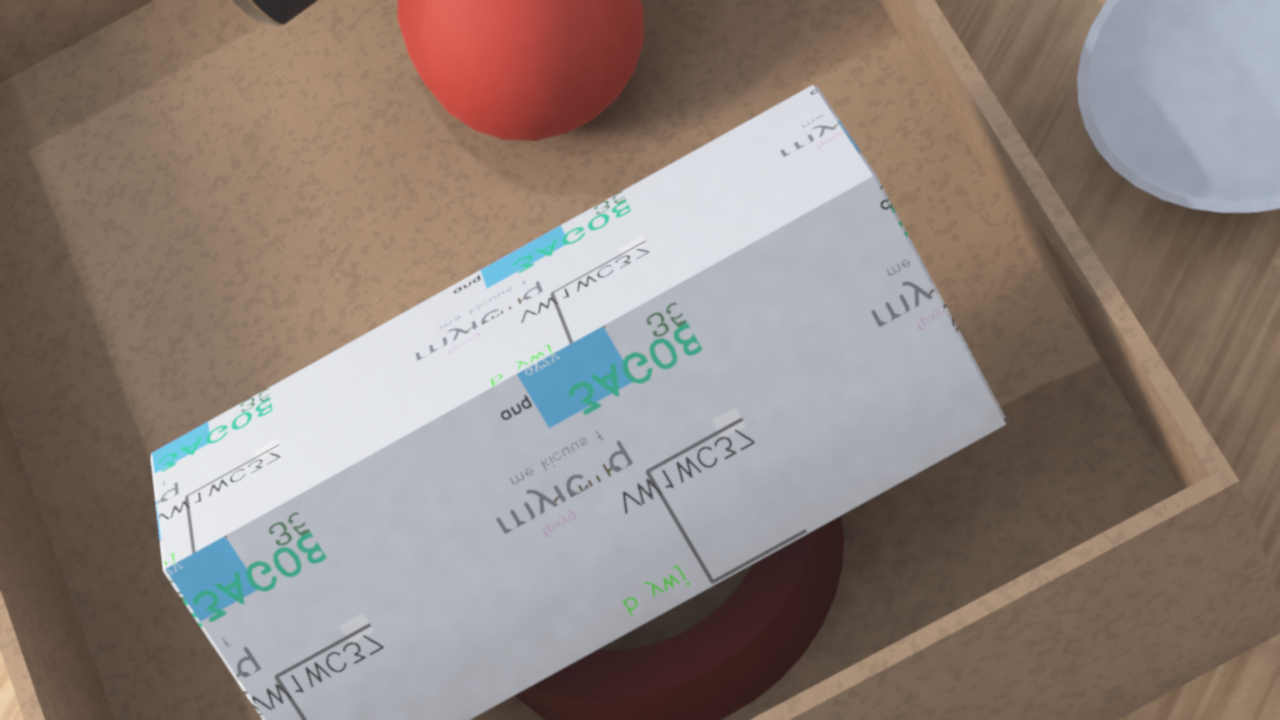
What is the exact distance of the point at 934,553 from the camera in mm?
986

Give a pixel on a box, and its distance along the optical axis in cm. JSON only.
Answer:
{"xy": [573, 436], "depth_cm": 91.1}

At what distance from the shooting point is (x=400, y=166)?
1118mm

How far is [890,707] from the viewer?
901 mm

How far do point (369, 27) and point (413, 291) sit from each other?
106 millimetres

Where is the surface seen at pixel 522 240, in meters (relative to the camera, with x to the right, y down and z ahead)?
(-0.035, -0.035, 1.087)

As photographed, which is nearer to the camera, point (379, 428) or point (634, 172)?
point (379, 428)

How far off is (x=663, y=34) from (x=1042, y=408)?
0.620 feet

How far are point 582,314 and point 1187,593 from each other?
0.17m

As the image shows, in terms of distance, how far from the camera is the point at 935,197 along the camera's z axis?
1050 millimetres

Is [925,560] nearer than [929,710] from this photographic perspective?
No

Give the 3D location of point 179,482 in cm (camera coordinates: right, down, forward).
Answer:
(-11.8, 3.1, 94.5)

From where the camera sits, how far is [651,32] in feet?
3.66

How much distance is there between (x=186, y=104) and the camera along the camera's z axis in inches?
45.62

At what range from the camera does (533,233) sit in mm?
1088

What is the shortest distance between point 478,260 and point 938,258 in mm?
141

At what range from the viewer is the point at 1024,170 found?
95.5cm
